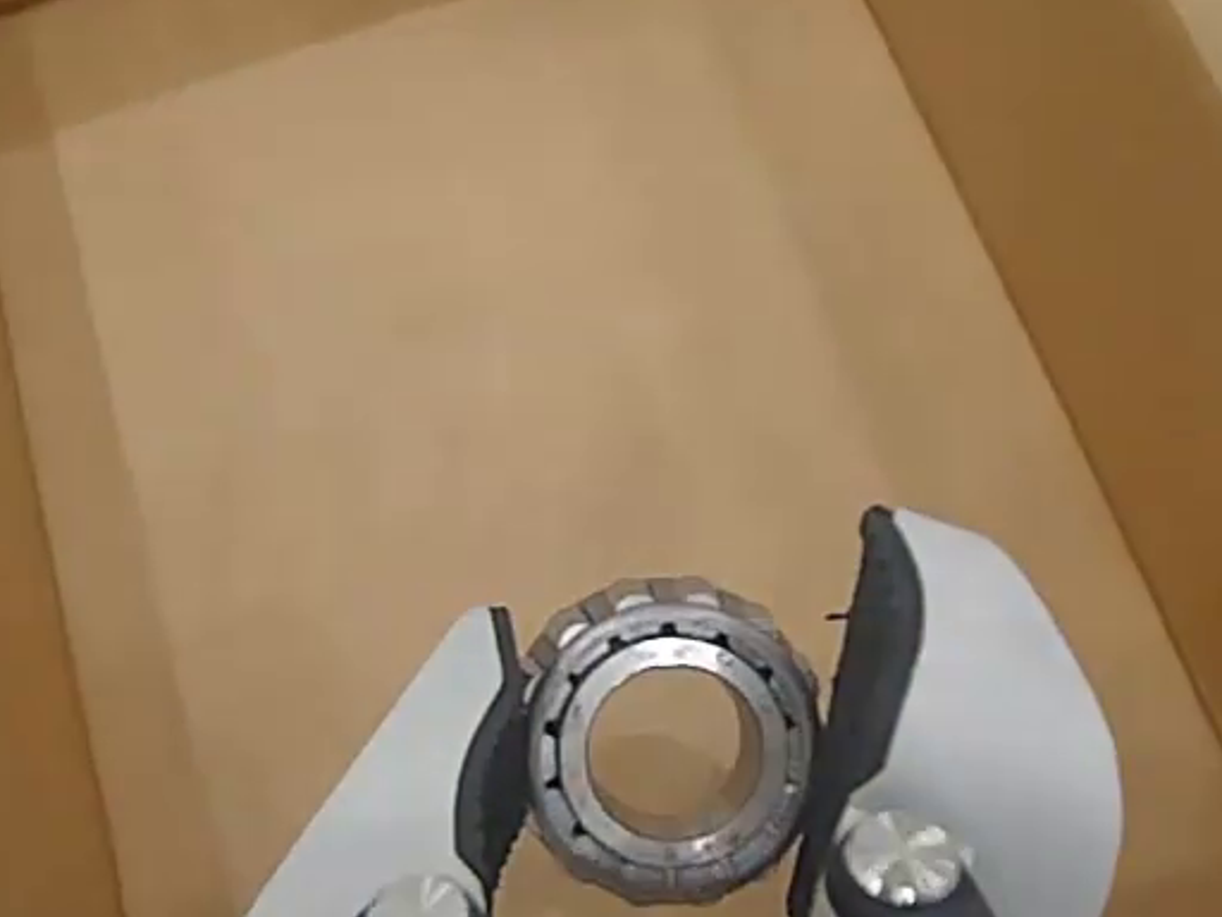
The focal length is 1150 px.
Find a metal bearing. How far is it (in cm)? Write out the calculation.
Location: (643, 629)
Edges: (673, 579), (673, 901)
Apparent span = 901 − 579 = 322 px
Physical span ≈ 3.4 cm
Distance = focal length × physical span ÷ apparent span = 1150 × 3.4 ÷ 322 = 12.1 cm
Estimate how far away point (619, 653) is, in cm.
12.1
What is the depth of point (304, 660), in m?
0.219
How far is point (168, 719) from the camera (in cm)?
21.8
